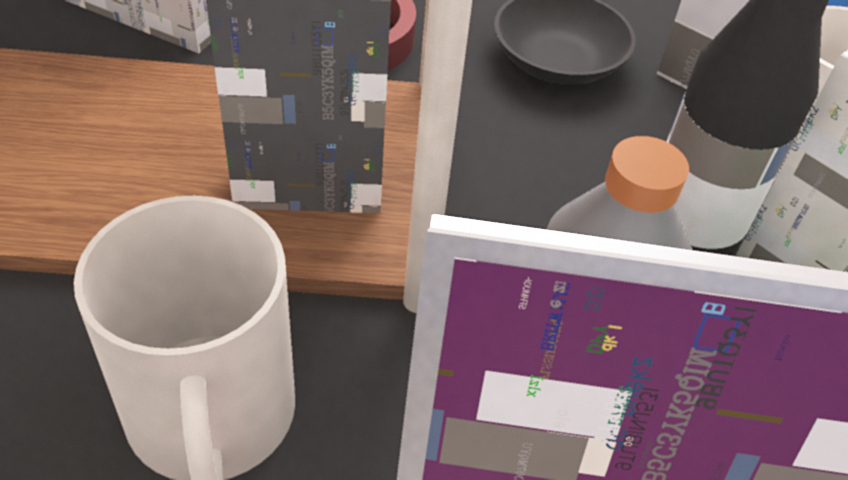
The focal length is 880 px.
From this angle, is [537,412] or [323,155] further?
[323,155]

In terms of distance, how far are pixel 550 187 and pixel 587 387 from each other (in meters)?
0.306

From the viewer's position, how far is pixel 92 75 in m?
0.596

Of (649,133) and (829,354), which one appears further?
(649,133)

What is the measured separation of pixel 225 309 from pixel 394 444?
0.111 m

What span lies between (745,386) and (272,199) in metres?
0.317

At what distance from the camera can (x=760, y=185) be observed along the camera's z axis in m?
0.460

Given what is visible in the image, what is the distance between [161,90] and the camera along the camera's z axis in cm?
59.1

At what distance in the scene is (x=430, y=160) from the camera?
0.411 meters

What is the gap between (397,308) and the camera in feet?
1.644

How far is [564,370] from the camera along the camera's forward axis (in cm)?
27.7

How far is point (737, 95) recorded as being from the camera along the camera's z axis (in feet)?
1.382

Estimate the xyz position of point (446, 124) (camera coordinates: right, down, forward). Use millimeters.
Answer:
(10, -52, 395)

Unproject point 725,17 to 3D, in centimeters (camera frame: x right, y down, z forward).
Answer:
(20.4, -15.1, 59.9)

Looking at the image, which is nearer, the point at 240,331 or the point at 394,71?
the point at 240,331

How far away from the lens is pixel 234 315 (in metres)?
0.460

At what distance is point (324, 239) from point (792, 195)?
0.856 ft
